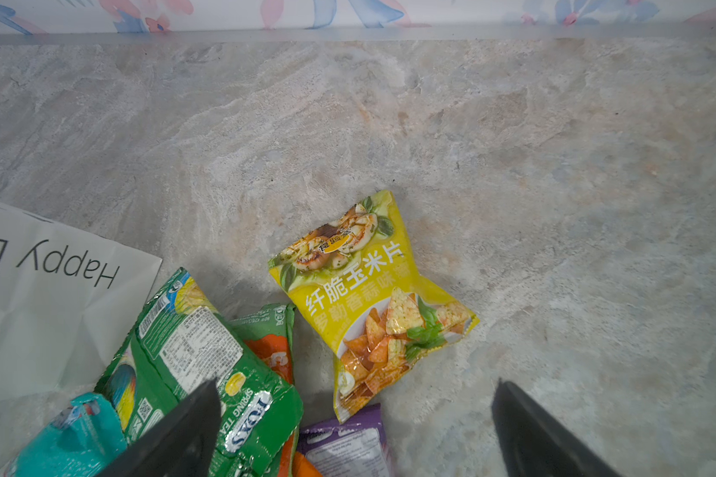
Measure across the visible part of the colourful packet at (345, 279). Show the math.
Actual size ~ 13.6 cm
Endpoints: (312, 230), (408, 370)
Size in pixels = sqrt((408 - 312)**2 + (370 - 230)**2) = 170 px
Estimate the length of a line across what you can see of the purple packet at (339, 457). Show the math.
Actual size ~ 5.7 cm
Endpoints: (311, 463), (387, 447)
Size in pixels = sqrt((387 - 311)**2 + (463 - 447)**2) = 78 px
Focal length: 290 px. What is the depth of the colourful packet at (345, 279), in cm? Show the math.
Depth = focal length * actual size / size in pixels = 290 * 13.6 / 170 = 23.2 cm
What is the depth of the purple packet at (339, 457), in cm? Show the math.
Depth = focal length * actual size / size in pixels = 290 * 5.7 / 78 = 21.2 cm
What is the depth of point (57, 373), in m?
0.243
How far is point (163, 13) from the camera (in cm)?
40.4
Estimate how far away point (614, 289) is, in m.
0.246
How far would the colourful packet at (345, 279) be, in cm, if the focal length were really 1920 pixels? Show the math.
Depth = focal length * actual size / size in pixels = 1920 * 13.6 / 170 = 153.6 cm
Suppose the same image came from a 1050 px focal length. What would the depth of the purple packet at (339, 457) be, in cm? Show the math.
Depth = focal length * actual size / size in pixels = 1050 * 5.7 / 78 = 76.7 cm
